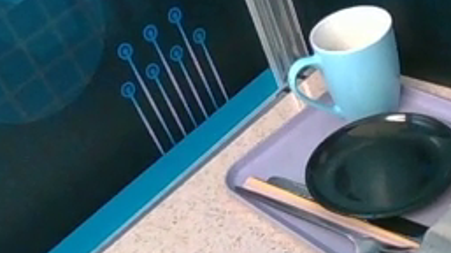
[request] Suppose the photo fades out column by column, beginning on the right. Is the pale mug gone before the middle of the picture? Return JSON.
[reply] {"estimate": "yes"}
[request] If the robot kept only the right half of the image, would the part of the dark plate seen at column 383, row 162 still be visible? Return JSON.
[reply] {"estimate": "yes"}
[request] In a list sorted by increasing x-coordinate, would an object exactly at the image centre come after or before the pale mug? Return JSON.
[reply] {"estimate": "before"}
